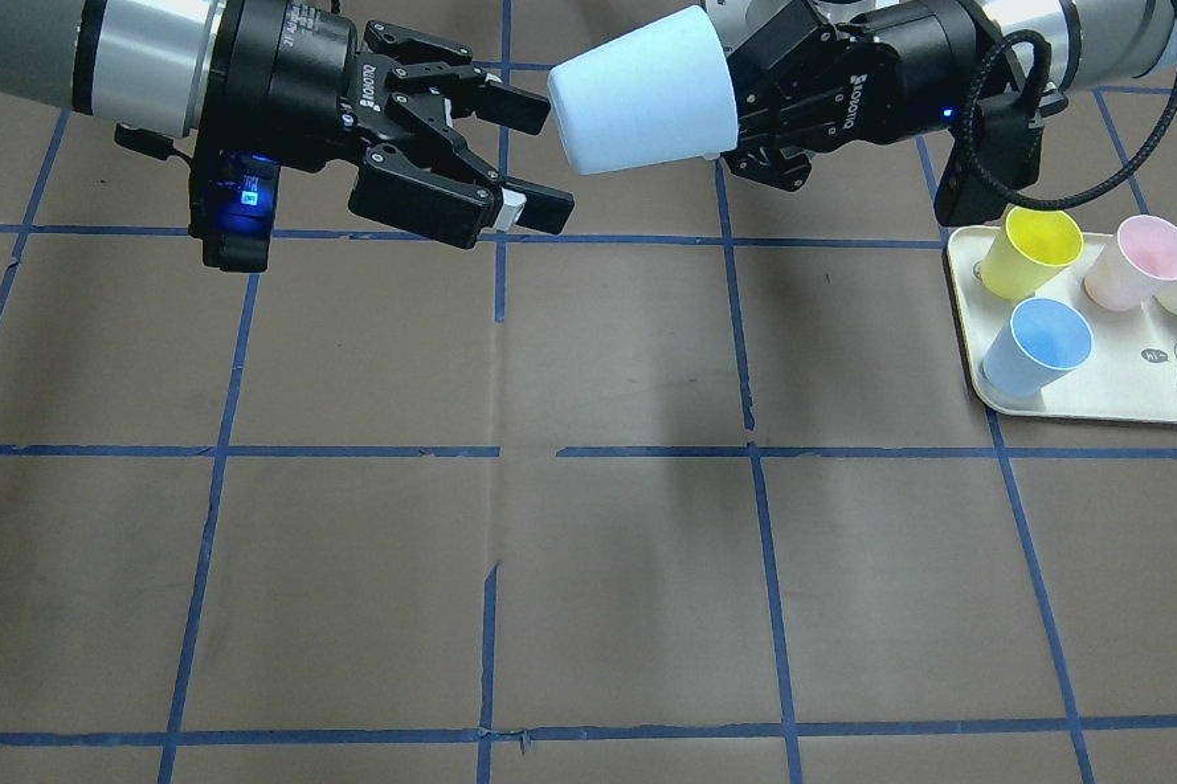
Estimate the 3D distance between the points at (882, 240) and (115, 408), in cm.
78.8
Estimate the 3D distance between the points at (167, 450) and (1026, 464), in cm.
79.6
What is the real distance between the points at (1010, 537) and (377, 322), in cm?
62.3
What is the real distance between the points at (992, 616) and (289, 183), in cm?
80.2
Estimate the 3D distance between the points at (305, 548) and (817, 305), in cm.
54.8
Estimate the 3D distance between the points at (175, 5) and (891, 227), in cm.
79.8
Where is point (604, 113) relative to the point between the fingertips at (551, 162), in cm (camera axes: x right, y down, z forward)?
2.7, -2.0, -2.6
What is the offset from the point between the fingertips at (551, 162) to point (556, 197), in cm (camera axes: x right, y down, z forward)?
0.4, 2.5, -4.4
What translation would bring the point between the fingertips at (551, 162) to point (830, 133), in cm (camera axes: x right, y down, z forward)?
16.1, -2.4, 4.5
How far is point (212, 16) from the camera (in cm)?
39.3
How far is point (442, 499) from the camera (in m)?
0.827
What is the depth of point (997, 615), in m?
0.799
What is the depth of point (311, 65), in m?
0.406
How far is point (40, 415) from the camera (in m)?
0.848
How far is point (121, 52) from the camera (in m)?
0.380
